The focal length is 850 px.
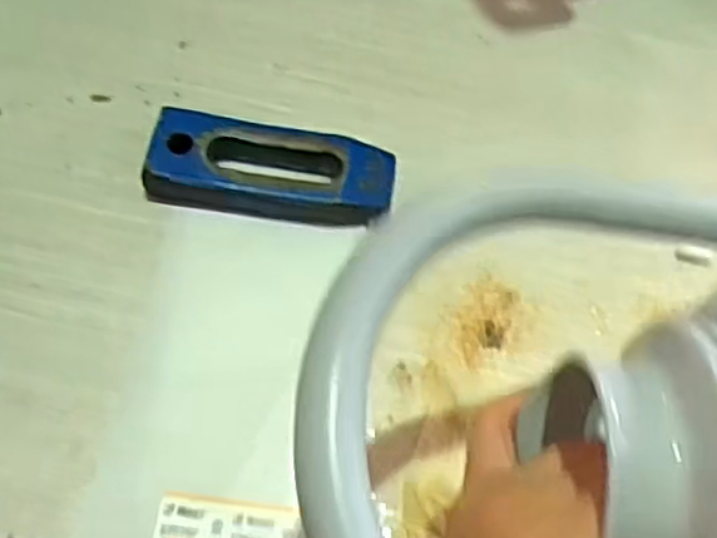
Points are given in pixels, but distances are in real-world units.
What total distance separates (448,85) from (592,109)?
94 millimetres

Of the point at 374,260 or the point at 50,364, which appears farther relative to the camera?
the point at 50,364

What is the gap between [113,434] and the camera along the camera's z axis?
16.98 inches

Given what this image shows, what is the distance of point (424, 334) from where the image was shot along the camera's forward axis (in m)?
0.470

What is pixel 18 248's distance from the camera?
46.7 cm

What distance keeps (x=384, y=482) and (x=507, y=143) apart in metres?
0.227

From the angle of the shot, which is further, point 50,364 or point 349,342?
point 50,364

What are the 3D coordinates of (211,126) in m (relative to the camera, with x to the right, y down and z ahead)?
(-0.086, -0.083, 0.495)

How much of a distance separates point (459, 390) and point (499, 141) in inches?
6.59

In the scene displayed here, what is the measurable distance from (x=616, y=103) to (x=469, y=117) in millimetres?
98

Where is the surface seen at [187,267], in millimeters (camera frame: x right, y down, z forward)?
(-96, -1, 479)

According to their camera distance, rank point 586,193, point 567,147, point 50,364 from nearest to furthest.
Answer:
point 586,193, point 50,364, point 567,147

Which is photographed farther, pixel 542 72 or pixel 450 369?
pixel 542 72

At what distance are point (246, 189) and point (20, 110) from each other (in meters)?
0.152

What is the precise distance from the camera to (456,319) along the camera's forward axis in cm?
47.6

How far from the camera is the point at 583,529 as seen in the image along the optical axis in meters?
0.250

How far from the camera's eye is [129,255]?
47.5 cm

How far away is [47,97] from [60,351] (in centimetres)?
17.3

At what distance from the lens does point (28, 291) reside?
0.458 meters

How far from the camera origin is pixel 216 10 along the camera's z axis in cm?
55.8

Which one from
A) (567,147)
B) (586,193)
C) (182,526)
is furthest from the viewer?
(567,147)

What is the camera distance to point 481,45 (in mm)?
565

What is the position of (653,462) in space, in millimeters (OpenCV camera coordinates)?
(83, 54, 244)
